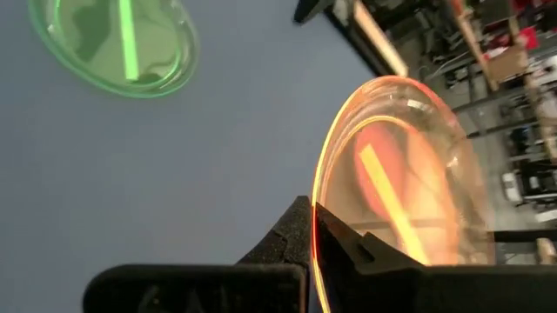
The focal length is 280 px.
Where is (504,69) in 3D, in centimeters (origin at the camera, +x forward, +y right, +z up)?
(273.1, 219.5, 86.8)

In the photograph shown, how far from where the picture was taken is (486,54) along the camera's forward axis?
9.091ft

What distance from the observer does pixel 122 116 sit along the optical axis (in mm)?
287

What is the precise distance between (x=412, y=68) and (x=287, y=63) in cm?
316.3

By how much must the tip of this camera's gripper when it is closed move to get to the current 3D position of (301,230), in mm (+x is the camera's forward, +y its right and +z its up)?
(-33, -5, -1)

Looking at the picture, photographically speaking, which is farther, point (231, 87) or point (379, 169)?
point (231, 87)

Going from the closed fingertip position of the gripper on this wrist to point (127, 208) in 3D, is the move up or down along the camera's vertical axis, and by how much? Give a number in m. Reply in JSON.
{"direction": "down", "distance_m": 0.029}

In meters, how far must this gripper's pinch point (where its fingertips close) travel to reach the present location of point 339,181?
0.04

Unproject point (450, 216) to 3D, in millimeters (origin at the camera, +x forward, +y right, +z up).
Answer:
(179, 109, -37)

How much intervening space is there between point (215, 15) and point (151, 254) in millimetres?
326

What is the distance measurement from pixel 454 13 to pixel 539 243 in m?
1.99

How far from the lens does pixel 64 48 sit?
0.857ft

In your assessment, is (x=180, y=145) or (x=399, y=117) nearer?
(x=399, y=117)

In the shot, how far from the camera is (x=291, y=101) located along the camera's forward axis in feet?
1.55

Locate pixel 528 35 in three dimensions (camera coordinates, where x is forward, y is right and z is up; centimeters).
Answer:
(318.9, 283.5, 140.8)

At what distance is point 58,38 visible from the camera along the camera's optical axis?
260mm

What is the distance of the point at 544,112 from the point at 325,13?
3.47m

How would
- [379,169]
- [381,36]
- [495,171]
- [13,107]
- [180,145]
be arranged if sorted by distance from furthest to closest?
[495,171] > [381,36] > [180,145] > [13,107] > [379,169]

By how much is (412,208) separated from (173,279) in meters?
0.16

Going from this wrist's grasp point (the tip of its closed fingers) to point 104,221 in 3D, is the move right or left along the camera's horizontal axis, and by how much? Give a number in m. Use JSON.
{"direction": "left", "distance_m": 0.171}

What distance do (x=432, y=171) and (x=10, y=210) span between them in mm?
309

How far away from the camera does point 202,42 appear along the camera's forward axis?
0.38 metres

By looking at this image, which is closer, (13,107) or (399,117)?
(399,117)

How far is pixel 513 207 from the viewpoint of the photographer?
171.17 inches

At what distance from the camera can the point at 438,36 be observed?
3.38 meters

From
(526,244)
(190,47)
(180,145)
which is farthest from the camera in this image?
(526,244)

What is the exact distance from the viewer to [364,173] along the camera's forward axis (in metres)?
0.15
